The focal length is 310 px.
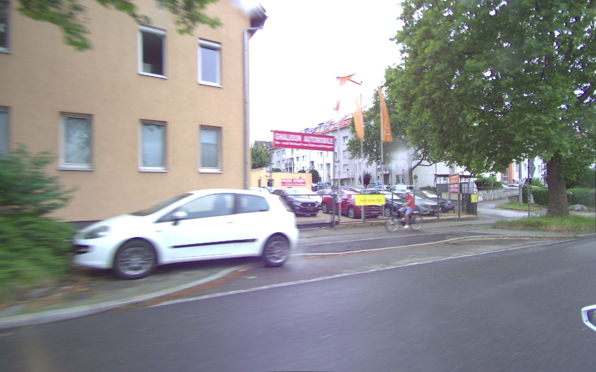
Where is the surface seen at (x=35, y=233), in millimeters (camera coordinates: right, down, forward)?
(-3849, 635, 4449)

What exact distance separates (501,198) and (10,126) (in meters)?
42.0

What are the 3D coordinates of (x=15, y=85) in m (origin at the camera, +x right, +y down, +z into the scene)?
(-7.74, -2.69, 8.29)

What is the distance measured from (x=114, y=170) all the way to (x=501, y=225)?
15.0 metres

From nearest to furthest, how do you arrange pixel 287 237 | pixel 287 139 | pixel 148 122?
pixel 287 237 → pixel 148 122 → pixel 287 139

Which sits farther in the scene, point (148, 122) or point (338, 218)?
point (338, 218)

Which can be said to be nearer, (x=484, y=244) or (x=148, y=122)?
(x=484, y=244)

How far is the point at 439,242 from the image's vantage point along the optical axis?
9322mm

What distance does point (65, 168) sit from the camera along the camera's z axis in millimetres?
8849

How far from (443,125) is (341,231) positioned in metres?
8.94

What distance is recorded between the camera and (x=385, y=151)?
146ft

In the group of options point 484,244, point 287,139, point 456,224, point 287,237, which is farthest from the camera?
point 456,224

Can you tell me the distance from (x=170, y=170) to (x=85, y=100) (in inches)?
120

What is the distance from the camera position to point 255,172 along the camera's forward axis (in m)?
33.2

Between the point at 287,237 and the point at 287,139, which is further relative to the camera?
the point at 287,139

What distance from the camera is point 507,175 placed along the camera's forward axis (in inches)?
2302

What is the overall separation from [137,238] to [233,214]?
163 cm

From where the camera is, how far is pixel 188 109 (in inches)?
417

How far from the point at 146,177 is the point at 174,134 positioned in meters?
1.63

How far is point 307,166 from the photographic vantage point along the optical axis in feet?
235

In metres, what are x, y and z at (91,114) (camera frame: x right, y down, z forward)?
(-6.26, -2.13, 9.16)

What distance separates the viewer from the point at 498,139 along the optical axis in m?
14.0

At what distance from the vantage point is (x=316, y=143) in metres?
13.3
